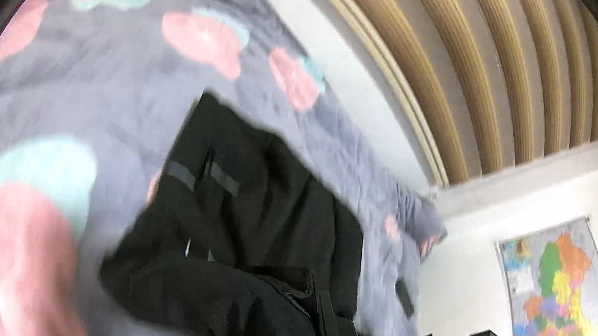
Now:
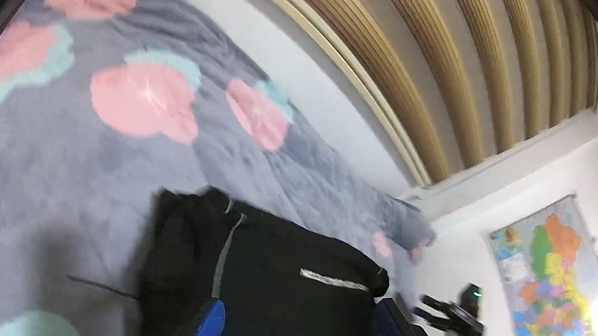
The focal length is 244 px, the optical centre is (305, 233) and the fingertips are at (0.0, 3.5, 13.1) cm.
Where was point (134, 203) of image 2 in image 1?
[179, 101]
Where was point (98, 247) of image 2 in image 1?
[140, 114]
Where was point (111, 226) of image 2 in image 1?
[156, 106]
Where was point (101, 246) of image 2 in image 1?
[143, 114]
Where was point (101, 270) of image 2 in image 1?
[137, 128]
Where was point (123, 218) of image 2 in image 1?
[167, 106]
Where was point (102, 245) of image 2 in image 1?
[144, 114]
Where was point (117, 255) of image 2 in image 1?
[154, 125]
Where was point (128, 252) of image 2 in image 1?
[164, 127]
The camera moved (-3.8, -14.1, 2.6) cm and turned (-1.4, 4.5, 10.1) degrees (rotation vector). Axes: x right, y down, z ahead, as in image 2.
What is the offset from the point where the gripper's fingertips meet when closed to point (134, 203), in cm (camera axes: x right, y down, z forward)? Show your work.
Match in image 1: (179, 101)
Lens distortion: too large to triangulate
Estimated depth: about 26.1 cm
Right of the camera: about -22.3 cm
Down from the camera: about -4.0 cm
Offset = (right, down, depth) - fingertips = (-22.3, -4.0, 26.1) - (0.0, 3.5, 13.1) = (-22.3, -7.5, 13.0) cm
Would closing now pinch that exact spot? no
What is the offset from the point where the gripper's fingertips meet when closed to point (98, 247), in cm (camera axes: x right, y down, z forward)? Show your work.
Match in image 1: (140, 114)
Lens distortion: too large to triangulate
Estimated depth: about 20.5 cm
Right of the camera: about -23.8 cm
Down from the camera: about 1.6 cm
Offset = (right, down, depth) - fingertips = (-23.8, 1.6, 20.5) - (0.0, 3.5, 13.1) = (-23.8, -1.9, 7.4) cm
Would closing now pinch that exact spot? no
